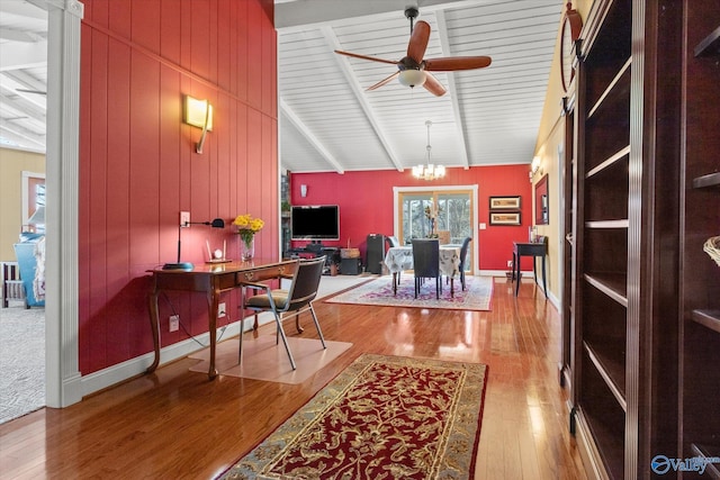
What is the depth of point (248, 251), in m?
3.70
